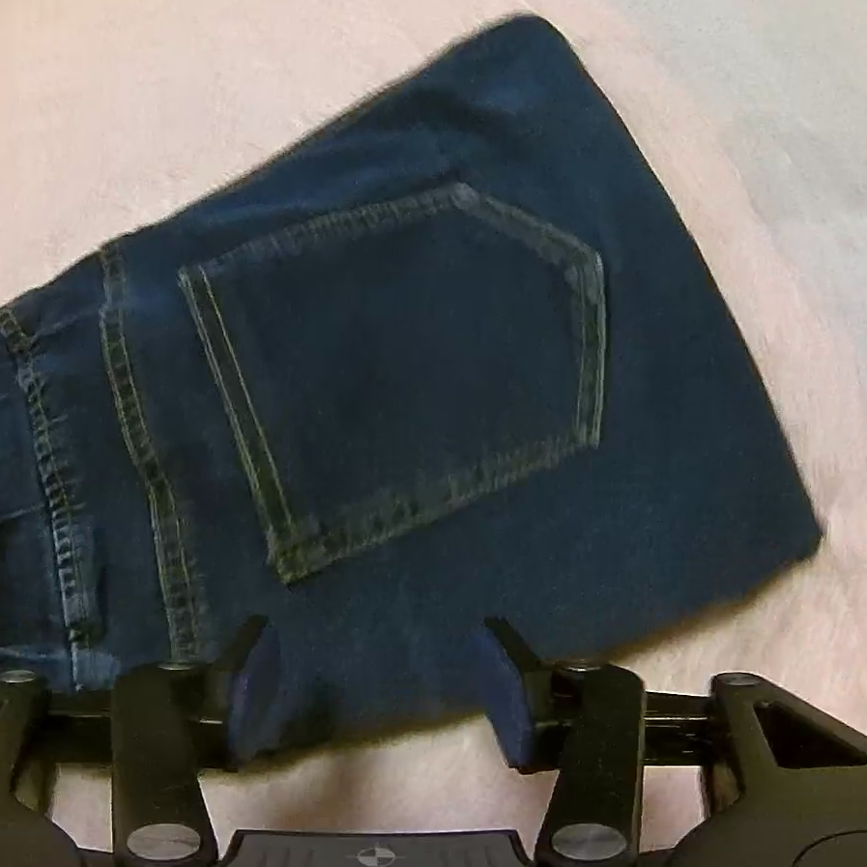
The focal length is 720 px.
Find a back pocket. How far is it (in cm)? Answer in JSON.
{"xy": [406, 357], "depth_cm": 24.9}
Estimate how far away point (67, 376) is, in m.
0.239
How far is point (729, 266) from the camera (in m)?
0.256
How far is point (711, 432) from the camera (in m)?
0.229
